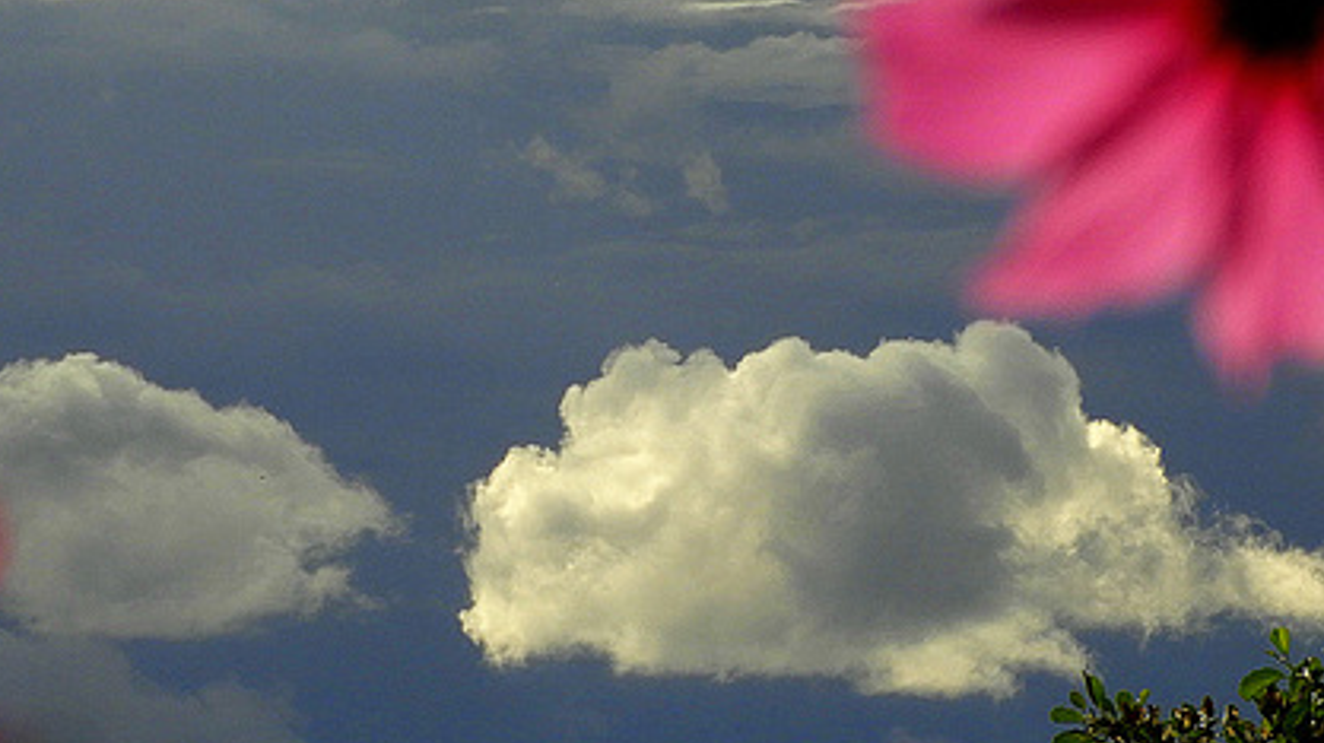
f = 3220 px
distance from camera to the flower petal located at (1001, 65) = 0.315 m
